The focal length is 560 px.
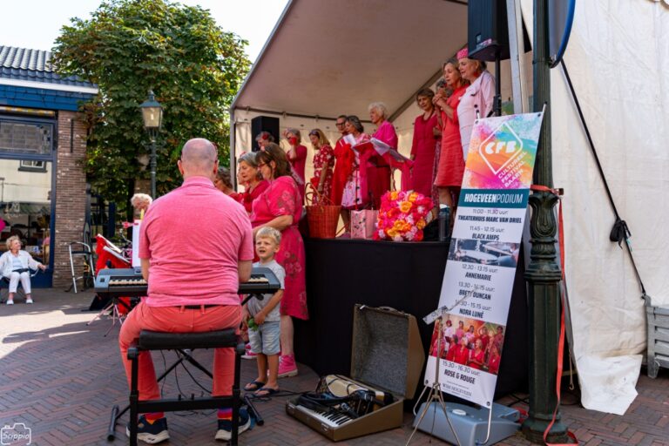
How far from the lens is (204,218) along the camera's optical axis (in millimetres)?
2904

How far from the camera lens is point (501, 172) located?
339cm

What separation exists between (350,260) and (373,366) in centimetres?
87

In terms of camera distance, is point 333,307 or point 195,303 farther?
point 333,307

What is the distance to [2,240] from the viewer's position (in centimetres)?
1330

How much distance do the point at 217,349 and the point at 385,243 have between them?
4.61 ft

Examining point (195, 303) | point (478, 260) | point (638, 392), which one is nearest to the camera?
point (195, 303)

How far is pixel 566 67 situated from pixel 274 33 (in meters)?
4.00

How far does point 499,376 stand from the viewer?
3.89m

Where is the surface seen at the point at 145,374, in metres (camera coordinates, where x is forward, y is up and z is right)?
(3.23, -0.88, -1.10)

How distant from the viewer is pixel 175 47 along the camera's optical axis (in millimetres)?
15602

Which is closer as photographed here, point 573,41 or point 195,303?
point 195,303

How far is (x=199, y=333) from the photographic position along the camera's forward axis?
2914mm

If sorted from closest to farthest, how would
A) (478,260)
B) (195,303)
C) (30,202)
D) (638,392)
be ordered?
(195,303), (478,260), (638,392), (30,202)

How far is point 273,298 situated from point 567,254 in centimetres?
220

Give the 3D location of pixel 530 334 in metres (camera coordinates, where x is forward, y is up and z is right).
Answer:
(3.32, -0.66, 1.17)

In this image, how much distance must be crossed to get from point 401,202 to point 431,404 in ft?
4.72

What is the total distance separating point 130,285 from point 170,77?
13175 mm

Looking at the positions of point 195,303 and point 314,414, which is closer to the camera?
point 195,303

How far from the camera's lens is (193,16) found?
651 inches

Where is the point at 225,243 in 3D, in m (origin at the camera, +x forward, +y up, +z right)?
(2.96, -0.11, -0.58)

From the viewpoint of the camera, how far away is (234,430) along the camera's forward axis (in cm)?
306

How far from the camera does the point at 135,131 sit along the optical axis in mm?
14258
